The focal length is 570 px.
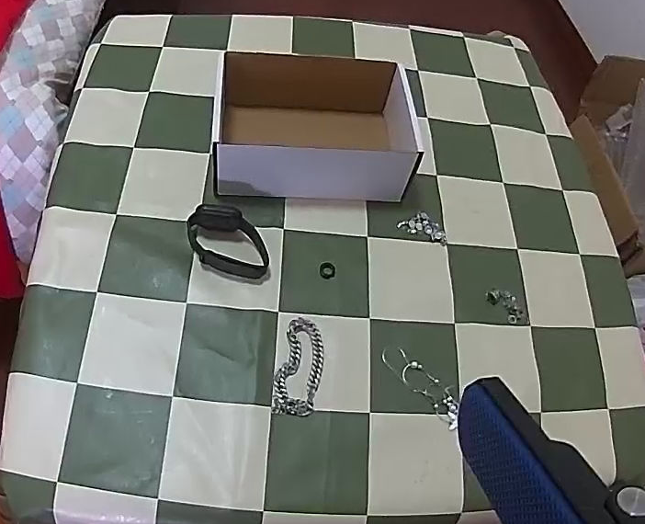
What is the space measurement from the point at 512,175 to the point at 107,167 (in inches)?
16.31

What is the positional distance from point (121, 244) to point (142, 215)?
0.035m

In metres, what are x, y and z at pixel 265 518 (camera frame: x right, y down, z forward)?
(-0.035, 0.185, 0.375)

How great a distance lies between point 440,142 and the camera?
0.583 metres

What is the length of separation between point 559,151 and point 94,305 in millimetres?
520

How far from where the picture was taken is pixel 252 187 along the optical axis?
50.0cm

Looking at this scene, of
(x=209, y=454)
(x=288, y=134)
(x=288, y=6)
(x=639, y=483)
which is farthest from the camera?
(x=288, y=6)

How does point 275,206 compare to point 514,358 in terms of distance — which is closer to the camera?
point 514,358

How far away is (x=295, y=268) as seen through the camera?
481 millimetres

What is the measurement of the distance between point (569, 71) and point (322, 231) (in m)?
1.286

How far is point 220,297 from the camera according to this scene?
45.6 centimetres

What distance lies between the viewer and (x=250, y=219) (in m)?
0.499

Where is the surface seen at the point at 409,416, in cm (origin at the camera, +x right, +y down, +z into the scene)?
(7.1, 12.1, 43.0)

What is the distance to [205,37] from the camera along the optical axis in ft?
2.026

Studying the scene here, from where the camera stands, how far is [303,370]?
437 mm

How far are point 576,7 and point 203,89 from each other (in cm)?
132.7

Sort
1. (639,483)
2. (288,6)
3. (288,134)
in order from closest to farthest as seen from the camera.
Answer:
(639,483) → (288,134) → (288,6)

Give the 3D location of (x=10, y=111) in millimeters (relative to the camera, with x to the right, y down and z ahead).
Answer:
(-321, -155, 506)

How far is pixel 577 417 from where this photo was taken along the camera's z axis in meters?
0.448

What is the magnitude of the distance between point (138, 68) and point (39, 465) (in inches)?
16.95

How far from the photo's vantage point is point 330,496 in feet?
1.280

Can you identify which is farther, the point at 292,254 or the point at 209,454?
the point at 292,254

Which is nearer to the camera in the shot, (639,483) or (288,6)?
(639,483)
